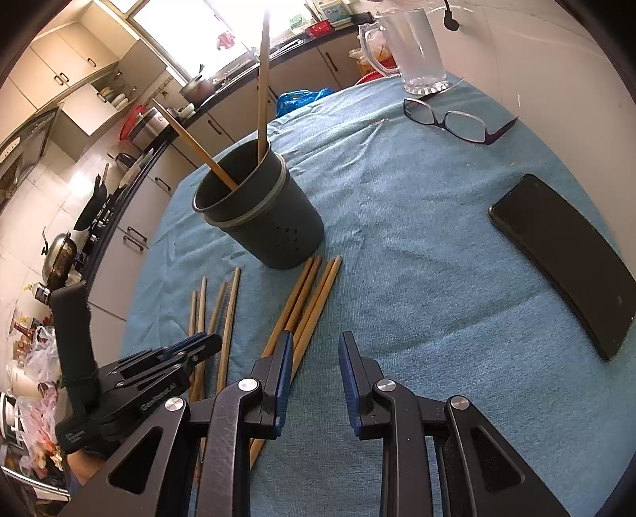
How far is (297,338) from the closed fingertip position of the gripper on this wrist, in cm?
6.2

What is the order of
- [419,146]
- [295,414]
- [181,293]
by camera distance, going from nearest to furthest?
1. [295,414]
2. [419,146]
3. [181,293]

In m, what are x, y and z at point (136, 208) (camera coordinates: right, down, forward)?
(-0.908, -0.337, 0.974)

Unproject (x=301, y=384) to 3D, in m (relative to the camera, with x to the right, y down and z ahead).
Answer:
(-0.009, 0.083, 0.172)

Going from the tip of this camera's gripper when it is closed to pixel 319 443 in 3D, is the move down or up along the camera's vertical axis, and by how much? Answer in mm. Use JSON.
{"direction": "down", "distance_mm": 83}

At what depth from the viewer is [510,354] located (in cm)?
11.2

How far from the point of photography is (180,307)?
29.2 cm

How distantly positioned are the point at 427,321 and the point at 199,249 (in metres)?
0.314

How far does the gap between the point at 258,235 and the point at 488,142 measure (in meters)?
0.260

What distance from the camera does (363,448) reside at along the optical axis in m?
0.129

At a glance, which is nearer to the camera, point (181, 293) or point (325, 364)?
point (325, 364)

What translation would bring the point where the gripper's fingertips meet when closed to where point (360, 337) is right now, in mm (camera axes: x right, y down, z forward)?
(33, 9, 41)

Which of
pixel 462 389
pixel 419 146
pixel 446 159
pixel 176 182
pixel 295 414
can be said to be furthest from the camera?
pixel 176 182

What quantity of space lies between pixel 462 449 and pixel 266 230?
0.180 meters

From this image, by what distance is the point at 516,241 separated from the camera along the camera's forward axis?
0.447ft

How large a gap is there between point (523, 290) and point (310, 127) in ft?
1.268

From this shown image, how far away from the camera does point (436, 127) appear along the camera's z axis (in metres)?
0.232

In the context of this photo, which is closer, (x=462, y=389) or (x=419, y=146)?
(x=462, y=389)

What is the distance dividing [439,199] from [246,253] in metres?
0.212

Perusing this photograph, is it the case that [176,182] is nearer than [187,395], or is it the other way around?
[187,395]

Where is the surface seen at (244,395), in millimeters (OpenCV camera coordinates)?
(-22, 38, 68)

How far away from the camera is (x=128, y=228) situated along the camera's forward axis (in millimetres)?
919

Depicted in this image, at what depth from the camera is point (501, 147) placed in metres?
0.177

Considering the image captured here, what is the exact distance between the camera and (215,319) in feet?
0.809

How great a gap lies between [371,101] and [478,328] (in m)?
0.381

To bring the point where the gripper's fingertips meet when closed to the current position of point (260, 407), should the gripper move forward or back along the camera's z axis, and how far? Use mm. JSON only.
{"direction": "back", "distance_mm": 61}

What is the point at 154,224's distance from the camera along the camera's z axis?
107.7 cm
